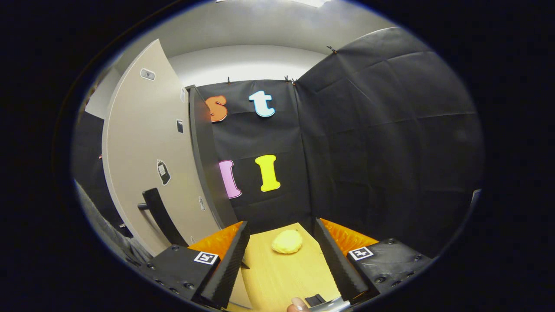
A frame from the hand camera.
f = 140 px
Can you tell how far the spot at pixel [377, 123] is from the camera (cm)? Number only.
51.3
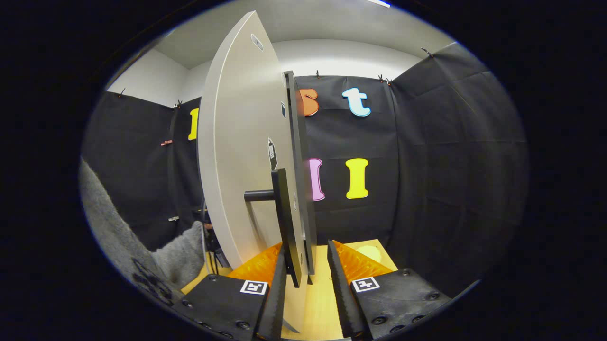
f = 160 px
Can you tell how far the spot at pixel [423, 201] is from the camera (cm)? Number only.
67.9
